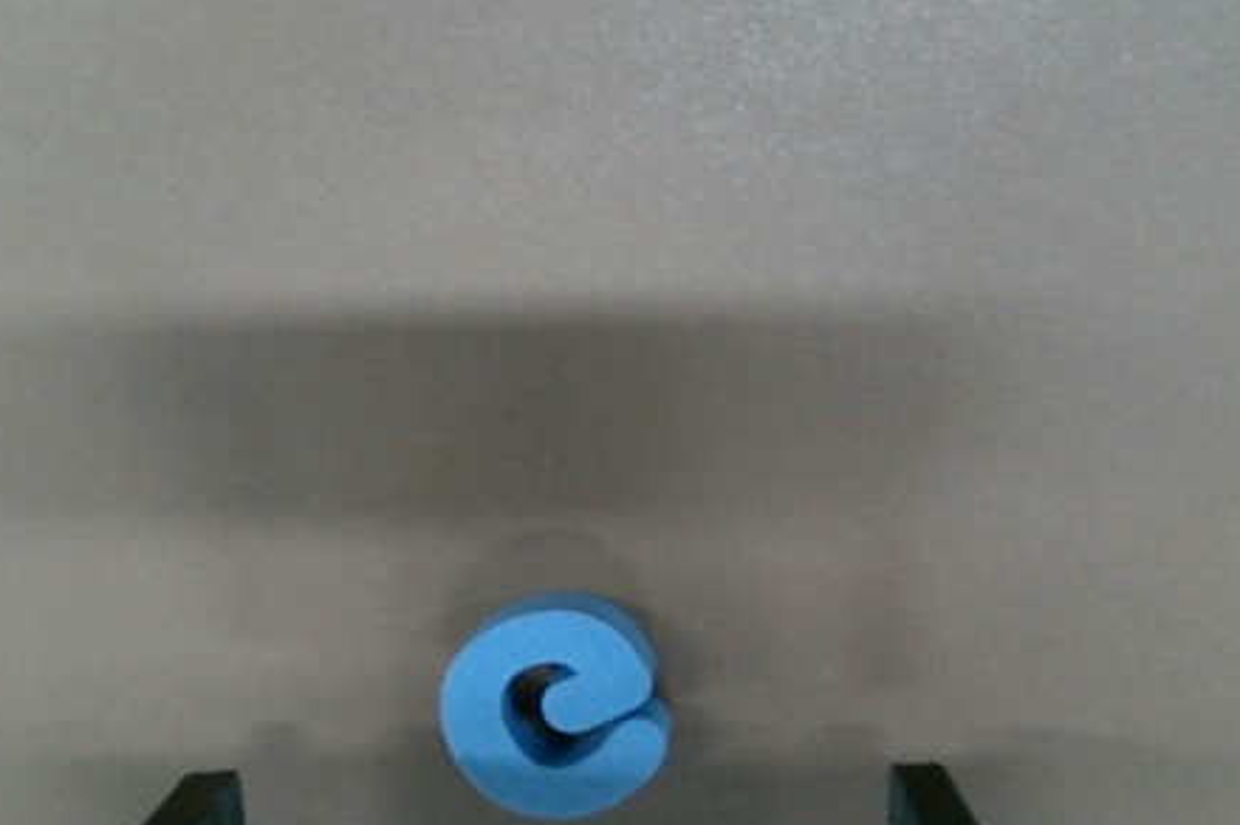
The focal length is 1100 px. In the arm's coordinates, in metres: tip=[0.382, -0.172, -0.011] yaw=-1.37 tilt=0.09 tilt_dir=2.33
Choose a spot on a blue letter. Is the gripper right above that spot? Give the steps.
Blue letter: pixel (549, 704)
Where the gripper would land: (570, 783)
Gap right in the image ≈ -0.002 m
Gap up in the image ≈ 0.015 m
Image right, in the arm's axes = (cos(yaw), sin(yaw)) = (cos(-1.37), sin(-1.37)) = (0.199, -0.980)
Image up, in the arm's axes = (-sin(yaw), cos(yaw)) = (0.980, 0.199)
Move = gap right × image right + gap up × image up = -0.002 × (0.199, -0.980) + 0.015 × (0.980, 0.199) = (0.014, 0.005) m
New position = tip + move = (0.382, -0.172) + (0.014, 0.005) = (0.396, -0.167) m
Length of the move = √(0.014² + 0.005²) = 0.015 m
Lined up (within 0.02 m)? 0.015 < 0.02, so yes
